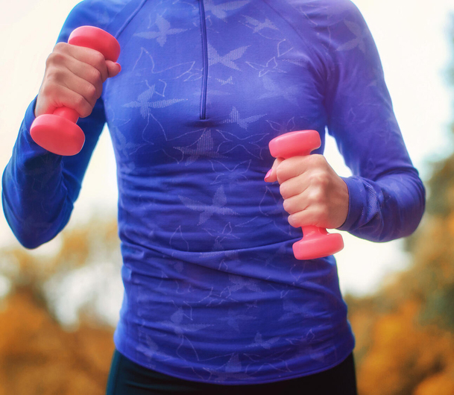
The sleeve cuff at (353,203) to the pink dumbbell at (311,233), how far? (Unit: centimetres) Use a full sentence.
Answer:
The segment joining the sleeve cuff at (353,203) and the pink dumbbell at (311,233) has a length of 8.8 cm.
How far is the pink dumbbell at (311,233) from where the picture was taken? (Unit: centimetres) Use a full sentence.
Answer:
From where the picture was taken, the pink dumbbell at (311,233) is about 80.8 cm away.
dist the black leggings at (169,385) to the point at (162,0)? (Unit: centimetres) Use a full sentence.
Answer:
The straight-line distance between the black leggings at (169,385) and the point at (162,0) is 57.9 cm.
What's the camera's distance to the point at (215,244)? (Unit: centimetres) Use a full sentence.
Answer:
The point at (215,244) sits 90.7 cm from the camera.
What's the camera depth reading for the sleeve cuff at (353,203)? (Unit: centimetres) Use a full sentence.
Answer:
Looking through the camera, the sleeve cuff at (353,203) is about 85.7 cm away.
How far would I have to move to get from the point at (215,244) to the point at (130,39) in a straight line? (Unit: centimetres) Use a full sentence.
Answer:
Going straight from the point at (215,244) to the point at (130,39) covers 33.8 cm.
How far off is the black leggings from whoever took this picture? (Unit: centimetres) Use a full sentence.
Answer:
The black leggings sits 90.1 cm from the camera.
